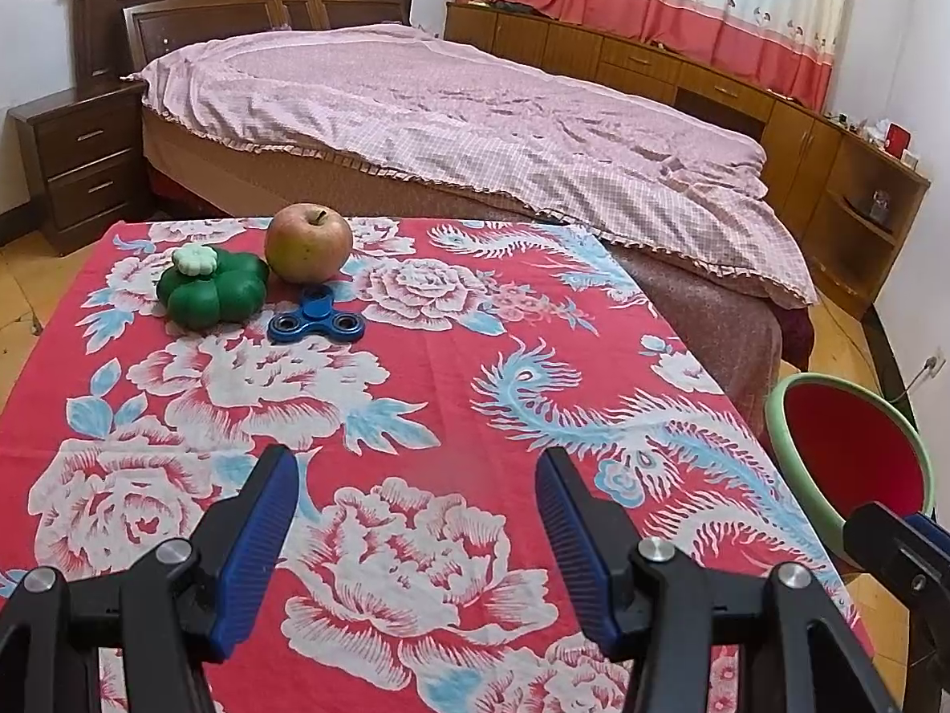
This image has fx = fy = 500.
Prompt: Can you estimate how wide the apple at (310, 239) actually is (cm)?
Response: About 7.2 centimeters.

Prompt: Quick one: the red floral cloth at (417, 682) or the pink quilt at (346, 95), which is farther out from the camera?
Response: The pink quilt.

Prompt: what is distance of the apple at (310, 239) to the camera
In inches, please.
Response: About 14.7 inches.

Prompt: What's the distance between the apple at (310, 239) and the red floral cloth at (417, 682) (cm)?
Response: About 31.0 centimeters.

